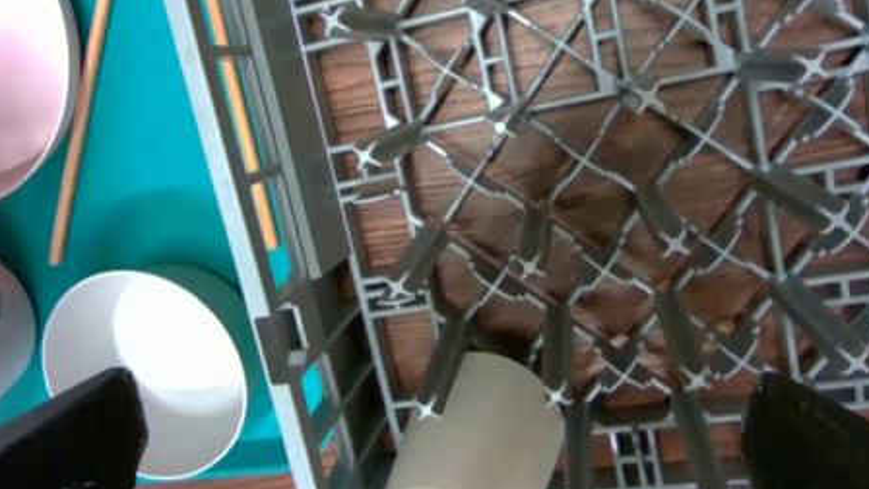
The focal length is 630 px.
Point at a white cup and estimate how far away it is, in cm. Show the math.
Pixel: (478, 449)
Edge pixels: (406, 428), (547, 481)
Size in the image = √((547 - 406)² + (481 - 428)²) = 151 px
Actual size ≈ 6.6 cm
Distance = focal length · actual size / size in the image = 630 · 6.6 / 151 = 27.5 cm
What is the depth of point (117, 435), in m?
0.089
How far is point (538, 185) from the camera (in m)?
0.312
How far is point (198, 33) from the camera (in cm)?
23.1
